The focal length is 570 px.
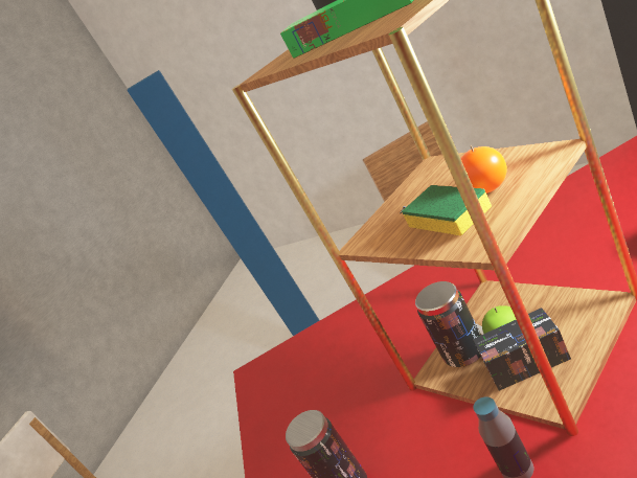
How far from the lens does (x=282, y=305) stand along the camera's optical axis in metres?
2.669

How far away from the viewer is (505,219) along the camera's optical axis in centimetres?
77.1

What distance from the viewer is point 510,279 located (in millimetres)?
703

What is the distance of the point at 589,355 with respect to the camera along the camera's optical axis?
91.0 centimetres

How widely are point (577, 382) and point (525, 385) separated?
79 millimetres

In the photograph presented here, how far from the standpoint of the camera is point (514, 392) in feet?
3.022

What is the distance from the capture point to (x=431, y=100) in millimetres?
600

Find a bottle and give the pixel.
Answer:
(503, 441)

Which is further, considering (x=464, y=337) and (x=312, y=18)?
(x=464, y=337)

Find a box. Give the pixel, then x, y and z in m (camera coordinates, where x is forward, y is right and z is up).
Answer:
[515, 353], at (0.906, 0.310, -0.180)

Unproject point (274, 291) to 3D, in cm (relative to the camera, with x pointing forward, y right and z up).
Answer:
(263.3, -20.2, -24.1)

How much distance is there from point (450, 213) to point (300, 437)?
40.0cm

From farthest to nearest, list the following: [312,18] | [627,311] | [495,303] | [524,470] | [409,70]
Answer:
[495,303] → [627,311] → [524,470] → [312,18] → [409,70]

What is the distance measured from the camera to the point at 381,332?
3.241ft

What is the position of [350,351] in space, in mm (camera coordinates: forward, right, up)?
(1232, 70, -243)

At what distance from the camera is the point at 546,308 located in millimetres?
1040

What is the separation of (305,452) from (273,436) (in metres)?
0.293

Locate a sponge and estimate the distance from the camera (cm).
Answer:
[442,210], 80.7 cm

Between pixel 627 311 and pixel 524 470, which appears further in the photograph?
pixel 627 311

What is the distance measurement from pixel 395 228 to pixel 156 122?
1622 mm
